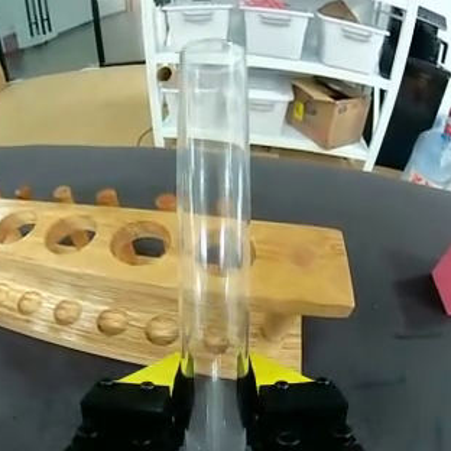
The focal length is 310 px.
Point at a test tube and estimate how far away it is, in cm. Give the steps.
Location: (211, 195)
Edge pixels: (181, 294), (247, 292)
Size in the image = √((247 − 181)² + (294 − 292)²) = 66 px
Physical size ≈ 2.0 cm
Depth = focal length × physical size / size in the image = 310 × 2.0 / 66 = 9.4 cm
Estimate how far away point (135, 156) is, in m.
0.29
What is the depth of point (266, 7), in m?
0.93
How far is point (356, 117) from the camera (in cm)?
132.2
